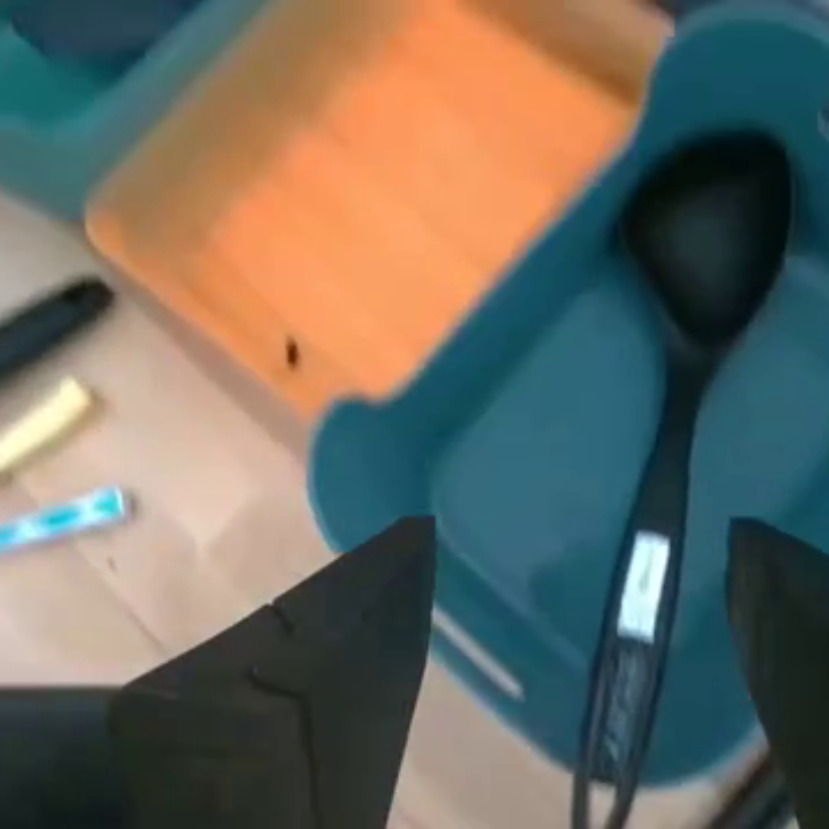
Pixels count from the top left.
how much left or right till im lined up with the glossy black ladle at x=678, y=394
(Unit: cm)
right 6.3 cm
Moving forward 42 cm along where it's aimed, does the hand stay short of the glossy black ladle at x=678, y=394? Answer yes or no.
no
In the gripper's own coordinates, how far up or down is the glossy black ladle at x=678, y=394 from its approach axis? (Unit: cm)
down 5.6 cm
